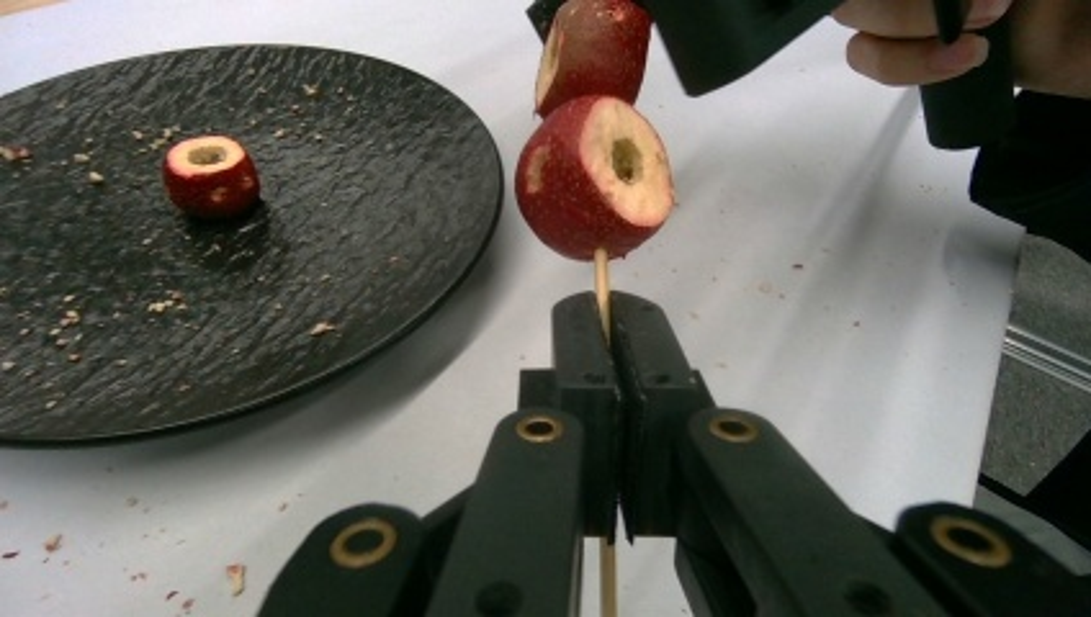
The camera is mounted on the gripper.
Since the red hollowed fruit slice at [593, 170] won't move, the black plate at [165, 309] must go to the right in the image to meet it.
Against the black plate at [165, 309], in depth from the camera, the red hollowed fruit slice is closer.
Toward the black plate at [165, 309], the red hollowed fruit slice must move in the image in this vertical direction: down.
